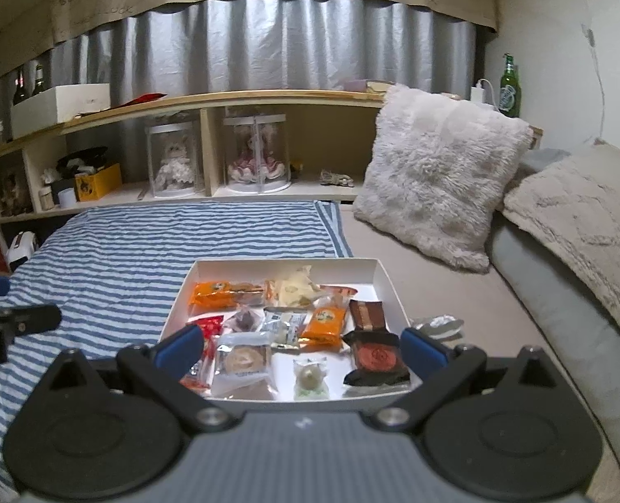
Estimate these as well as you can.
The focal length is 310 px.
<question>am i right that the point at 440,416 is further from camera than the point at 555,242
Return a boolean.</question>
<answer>false</answer>
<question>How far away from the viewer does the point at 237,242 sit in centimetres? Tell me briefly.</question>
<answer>64 centimeters from the camera.</answer>
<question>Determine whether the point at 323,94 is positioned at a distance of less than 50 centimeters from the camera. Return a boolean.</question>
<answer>false</answer>
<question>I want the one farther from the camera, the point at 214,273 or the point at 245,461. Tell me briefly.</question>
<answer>The point at 214,273 is farther.</answer>
